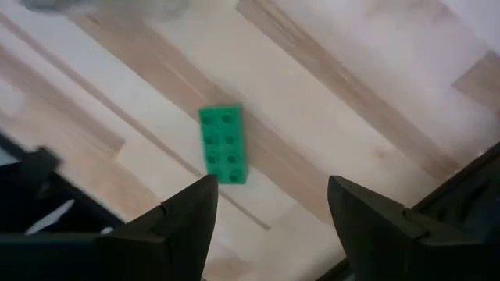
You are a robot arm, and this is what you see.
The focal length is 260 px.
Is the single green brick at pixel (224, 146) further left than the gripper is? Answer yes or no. Yes.
